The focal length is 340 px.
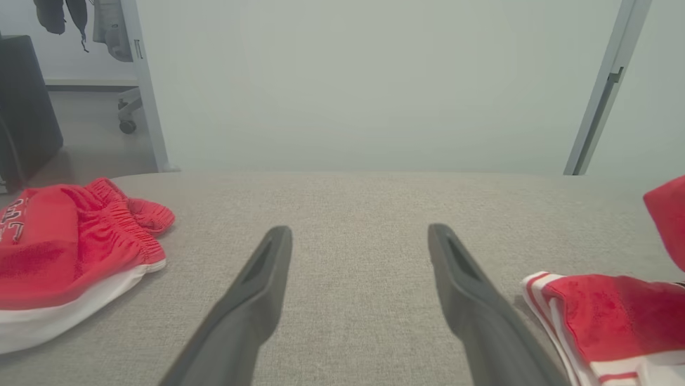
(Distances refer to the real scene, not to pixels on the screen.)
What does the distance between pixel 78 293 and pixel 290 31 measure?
0.62 metres

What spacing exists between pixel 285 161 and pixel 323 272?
57.2cm

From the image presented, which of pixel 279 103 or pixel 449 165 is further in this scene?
pixel 449 165

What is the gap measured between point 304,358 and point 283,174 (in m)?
0.30

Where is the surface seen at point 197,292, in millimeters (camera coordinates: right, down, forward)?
(-110, 76, 264)

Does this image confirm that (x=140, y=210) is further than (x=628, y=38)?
No

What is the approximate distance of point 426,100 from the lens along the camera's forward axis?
30.16 inches

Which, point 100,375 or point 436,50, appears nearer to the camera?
point 100,375

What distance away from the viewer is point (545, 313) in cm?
23.2

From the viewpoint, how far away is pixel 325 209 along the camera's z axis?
0.38 meters

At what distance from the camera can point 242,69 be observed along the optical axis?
0.73 metres

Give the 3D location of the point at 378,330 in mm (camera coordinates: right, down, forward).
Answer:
(25, 96, 233)

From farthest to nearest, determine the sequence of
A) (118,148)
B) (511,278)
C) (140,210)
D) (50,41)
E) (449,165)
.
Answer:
(50,41) → (118,148) → (449,165) → (140,210) → (511,278)

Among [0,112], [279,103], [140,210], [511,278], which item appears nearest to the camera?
[511,278]

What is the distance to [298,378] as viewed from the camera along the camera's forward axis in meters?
0.20

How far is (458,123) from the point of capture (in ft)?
2.59

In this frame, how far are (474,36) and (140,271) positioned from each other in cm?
72.0

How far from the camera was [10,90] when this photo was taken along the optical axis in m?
1.27

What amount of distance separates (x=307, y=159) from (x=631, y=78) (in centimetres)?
76.9

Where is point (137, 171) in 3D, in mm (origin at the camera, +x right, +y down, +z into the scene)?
(-852, -89, 1483)

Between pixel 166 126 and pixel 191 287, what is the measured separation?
62.5 cm

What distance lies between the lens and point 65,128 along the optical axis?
193.0 cm

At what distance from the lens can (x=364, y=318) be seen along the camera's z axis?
242 millimetres
